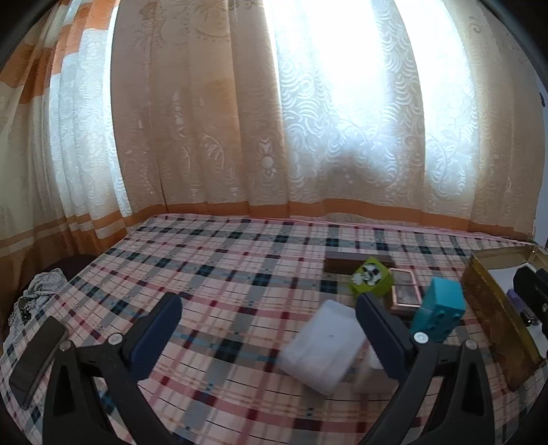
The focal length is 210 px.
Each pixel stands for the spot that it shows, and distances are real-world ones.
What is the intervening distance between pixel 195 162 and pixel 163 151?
0.294ft

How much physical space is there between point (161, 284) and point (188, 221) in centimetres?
21.5

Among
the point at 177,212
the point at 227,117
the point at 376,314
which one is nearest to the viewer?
the point at 376,314

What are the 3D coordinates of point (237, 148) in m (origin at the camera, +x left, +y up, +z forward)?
(0.059, 0.166, 0.379)

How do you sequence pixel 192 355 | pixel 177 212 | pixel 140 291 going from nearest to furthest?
1. pixel 192 355
2. pixel 140 291
3. pixel 177 212

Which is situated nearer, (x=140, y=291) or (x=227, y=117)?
(x=140, y=291)

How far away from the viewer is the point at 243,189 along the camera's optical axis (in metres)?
0.43

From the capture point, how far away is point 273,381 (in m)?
0.14

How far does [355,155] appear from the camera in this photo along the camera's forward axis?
355 mm

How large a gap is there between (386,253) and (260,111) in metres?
0.31

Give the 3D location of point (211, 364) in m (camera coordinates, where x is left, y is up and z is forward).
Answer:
(0.050, -0.116, 0.156)

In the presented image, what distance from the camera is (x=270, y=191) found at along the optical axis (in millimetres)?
403

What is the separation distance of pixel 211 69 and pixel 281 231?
34.4 centimetres

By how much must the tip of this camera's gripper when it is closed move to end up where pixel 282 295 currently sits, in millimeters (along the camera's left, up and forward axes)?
(-16, -35, 102)

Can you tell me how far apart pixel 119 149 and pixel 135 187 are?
0.369 feet

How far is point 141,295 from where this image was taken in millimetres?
235

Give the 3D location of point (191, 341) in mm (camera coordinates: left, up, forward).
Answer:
(76, -106, 178)

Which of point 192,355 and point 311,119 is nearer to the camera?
point 192,355

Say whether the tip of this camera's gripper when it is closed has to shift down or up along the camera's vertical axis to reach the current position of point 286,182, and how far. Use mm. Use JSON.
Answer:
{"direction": "up", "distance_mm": 132}

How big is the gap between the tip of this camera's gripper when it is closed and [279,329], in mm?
84

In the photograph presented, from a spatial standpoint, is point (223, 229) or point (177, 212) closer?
point (223, 229)

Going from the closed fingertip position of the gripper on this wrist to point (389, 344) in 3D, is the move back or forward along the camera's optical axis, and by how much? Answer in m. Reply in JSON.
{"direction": "back", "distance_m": 0.064}

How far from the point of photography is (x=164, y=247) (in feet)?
1.15

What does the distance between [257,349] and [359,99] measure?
409mm

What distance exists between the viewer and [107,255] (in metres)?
0.33

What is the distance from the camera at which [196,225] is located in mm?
426

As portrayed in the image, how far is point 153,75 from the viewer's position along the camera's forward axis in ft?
1.03
